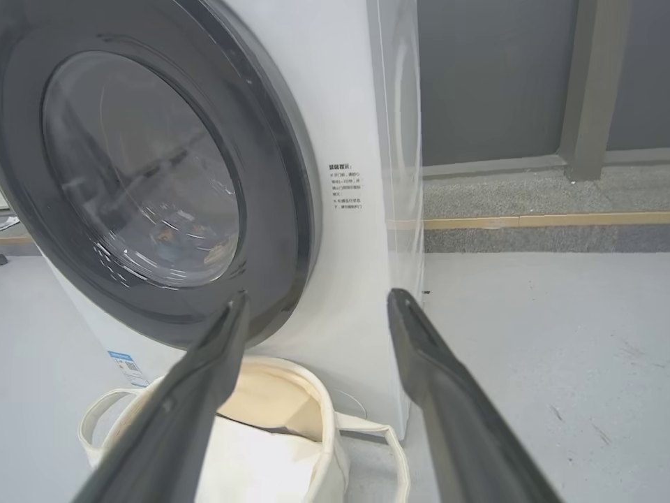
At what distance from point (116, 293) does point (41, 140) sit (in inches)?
9.34

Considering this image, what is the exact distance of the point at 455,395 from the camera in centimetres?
7.5

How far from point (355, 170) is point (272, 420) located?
0.435 m

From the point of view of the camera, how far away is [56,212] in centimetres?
51.4

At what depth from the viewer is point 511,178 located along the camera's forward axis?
1278 millimetres

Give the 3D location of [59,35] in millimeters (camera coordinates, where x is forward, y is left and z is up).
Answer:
(358, 292, 229)

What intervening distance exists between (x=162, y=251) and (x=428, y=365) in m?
0.583

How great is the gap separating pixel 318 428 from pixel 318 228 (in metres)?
0.348

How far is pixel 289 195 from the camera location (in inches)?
13.64

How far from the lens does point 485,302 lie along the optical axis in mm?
899

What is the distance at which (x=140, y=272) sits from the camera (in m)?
0.545

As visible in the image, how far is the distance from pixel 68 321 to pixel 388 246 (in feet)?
4.123

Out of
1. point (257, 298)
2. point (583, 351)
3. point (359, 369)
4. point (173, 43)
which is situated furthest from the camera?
point (583, 351)

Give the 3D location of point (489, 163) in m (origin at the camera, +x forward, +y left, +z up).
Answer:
(1.358, -0.585, 0.332)

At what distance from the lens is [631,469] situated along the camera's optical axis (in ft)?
1.654

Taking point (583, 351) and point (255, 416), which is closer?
point (255, 416)

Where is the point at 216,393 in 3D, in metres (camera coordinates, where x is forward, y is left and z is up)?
(0.079, 0.029, -0.034)

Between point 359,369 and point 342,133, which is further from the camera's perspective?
point 359,369

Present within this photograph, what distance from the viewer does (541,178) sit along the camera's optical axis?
1241mm

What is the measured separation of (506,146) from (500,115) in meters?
0.114

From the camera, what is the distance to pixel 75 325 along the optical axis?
109.7cm

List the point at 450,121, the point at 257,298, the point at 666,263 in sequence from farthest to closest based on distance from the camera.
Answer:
the point at 450,121 → the point at 666,263 → the point at 257,298

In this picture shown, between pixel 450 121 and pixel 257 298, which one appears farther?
pixel 450 121
